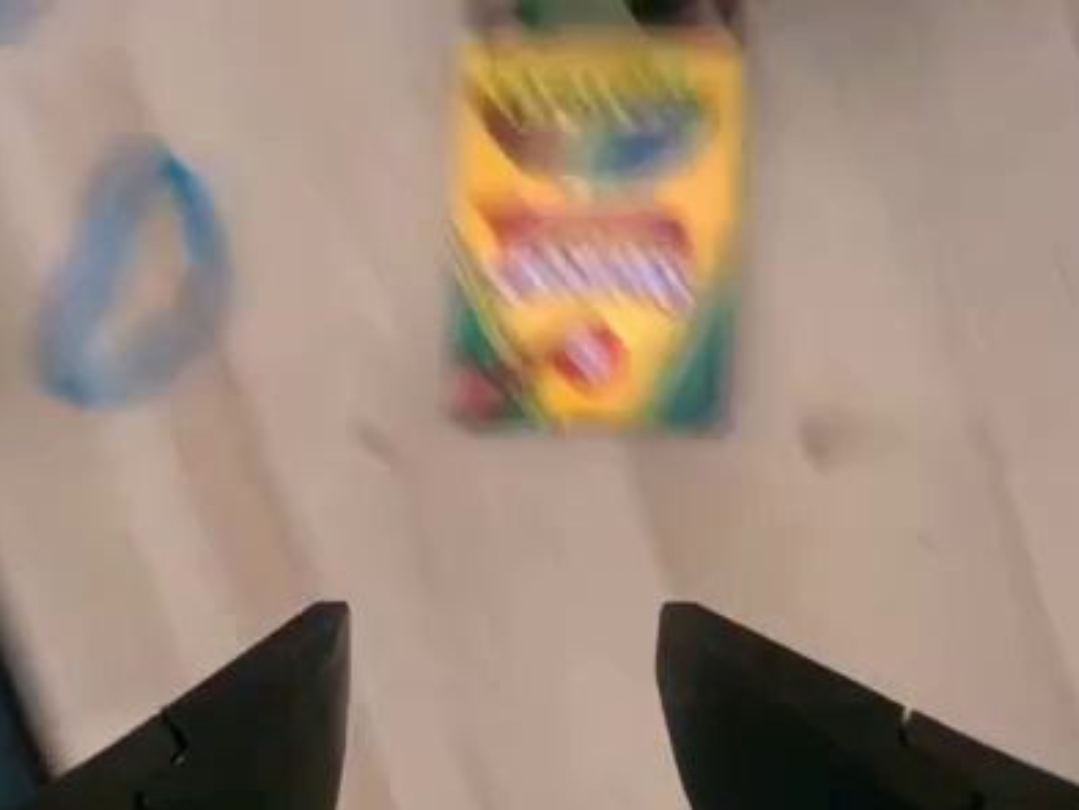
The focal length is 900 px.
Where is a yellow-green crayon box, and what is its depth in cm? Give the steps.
Location: (602, 111)
Opposite edges: (453, 225), (736, 231)
Span in the image = √((736 - 453)² + (231 - 225)²) = 283 px
Physical span ≈ 7.4 cm
Distance = focal length · physical span / span in the image = 900 · 7.4 / 283 = 23.5 cm
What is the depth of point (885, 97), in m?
0.23
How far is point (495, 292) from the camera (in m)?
0.24
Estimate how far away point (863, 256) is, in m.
0.24
